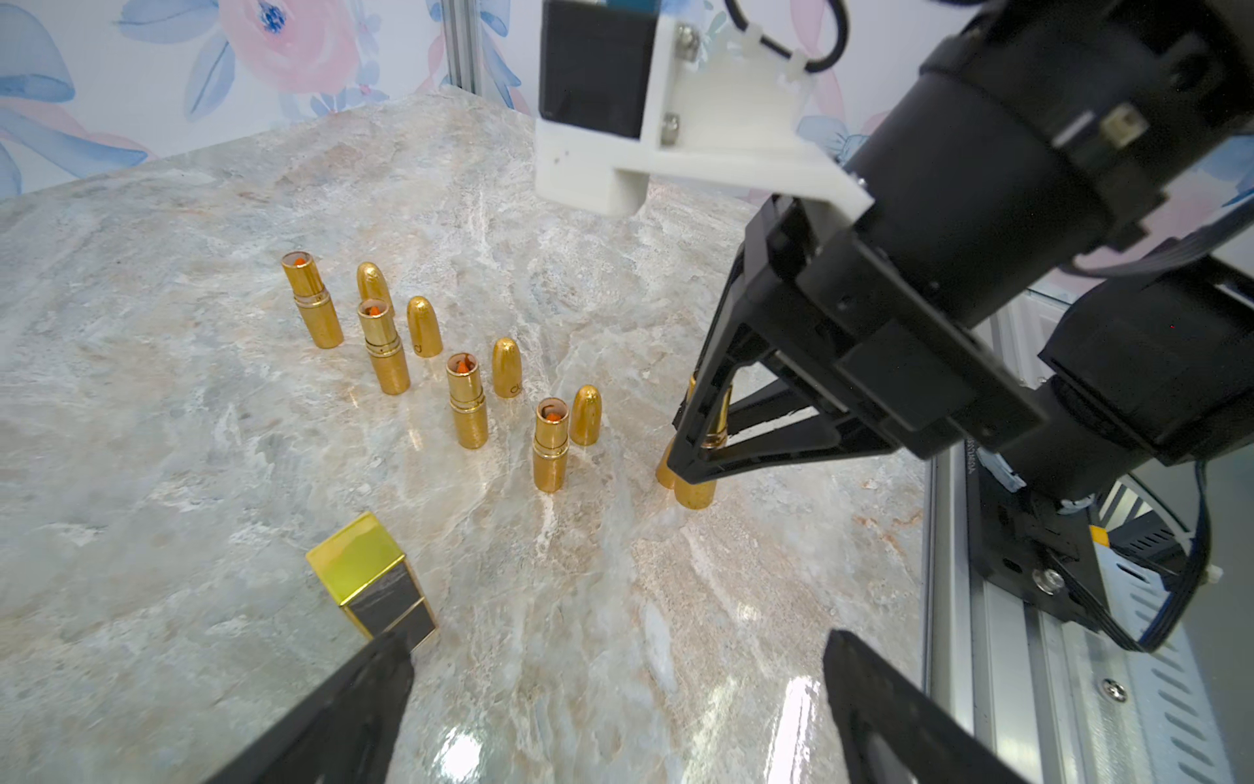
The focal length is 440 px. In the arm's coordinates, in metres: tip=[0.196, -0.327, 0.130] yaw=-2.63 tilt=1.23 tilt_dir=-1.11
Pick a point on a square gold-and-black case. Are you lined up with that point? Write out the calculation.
Square gold-and-black case: pixel (370, 576)
Spot straight below the gripper: (582, 741)
Gap right in the image ≈ -0.075 m
Gap up in the image ≈ 0.030 m
Image right, in the arm's axes = (cos(yaw), sin(yaw)) = (cos(-2.63), sin(-2.63)) = (-0.872, -0.490)
Image up, in the arm's axes = (-sin(yaw), cos(yaw)) = (0.490, -0.872)
Move = gap right × image right + gap up × image up = -0.075 × (-0.872, -0.490) + 0.030 × (0.490, -0.872) = (0.080, 0.011) m
Goal = tip + move = (0.196, -0.327) + (0.080, 0.011) = (0.276, -0.316) m
Length of the move = √(0.080² + 0.011²) = 0.081 m
Lined up (within 0.02 m)? 0.081 ≥ 0.02, so no
